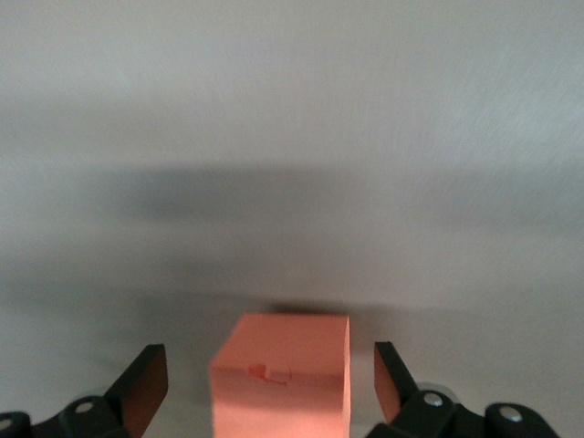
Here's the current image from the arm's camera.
Under 0.5 in from my fingertips to the orange block at [281, 378]? Write 1 for yes and 0 for no. 0
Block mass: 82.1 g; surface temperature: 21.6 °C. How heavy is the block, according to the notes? The block's mass is 82.1 g.
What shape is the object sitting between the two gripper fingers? a rectangular block
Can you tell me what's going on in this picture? An orange block sits on a grey, metallic-looking surface between two black gripper fingers with reddish inner faces.
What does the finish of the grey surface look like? brushed, with blurry reflections
